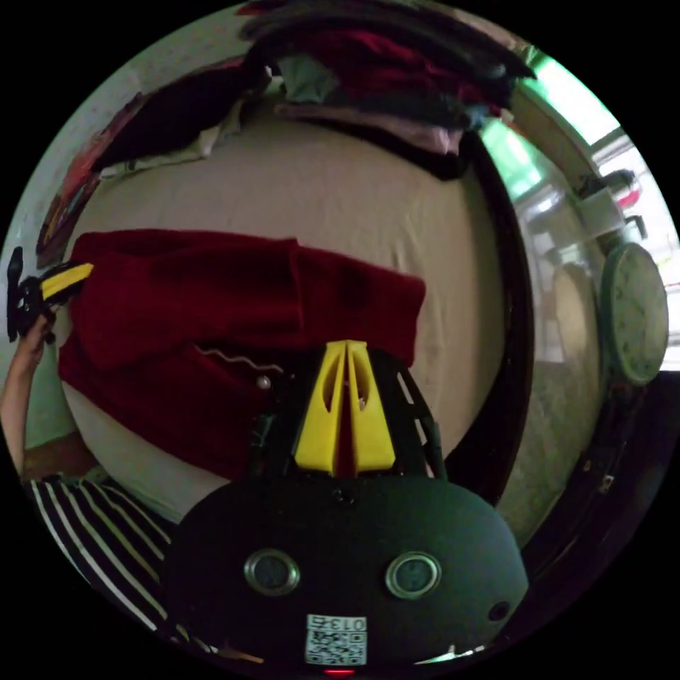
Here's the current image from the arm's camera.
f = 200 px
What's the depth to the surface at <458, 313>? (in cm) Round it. around 23 cm
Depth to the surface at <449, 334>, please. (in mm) around 232 mm
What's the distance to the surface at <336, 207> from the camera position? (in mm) around 221 mm
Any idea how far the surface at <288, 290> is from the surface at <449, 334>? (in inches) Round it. around 8 in
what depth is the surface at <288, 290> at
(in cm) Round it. around 20 cm
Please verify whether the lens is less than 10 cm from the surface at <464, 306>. no
